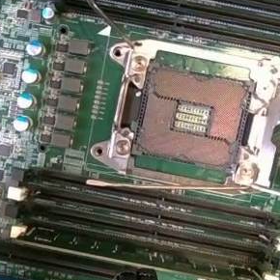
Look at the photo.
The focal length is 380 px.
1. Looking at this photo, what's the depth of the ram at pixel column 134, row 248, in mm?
209mm.
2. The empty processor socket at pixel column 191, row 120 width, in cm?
5.8cm.
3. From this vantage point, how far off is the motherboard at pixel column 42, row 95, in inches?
8.4in.
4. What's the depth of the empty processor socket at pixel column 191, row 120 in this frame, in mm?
211mm.
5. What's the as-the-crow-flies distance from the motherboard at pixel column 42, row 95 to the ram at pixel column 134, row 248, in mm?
99mm.
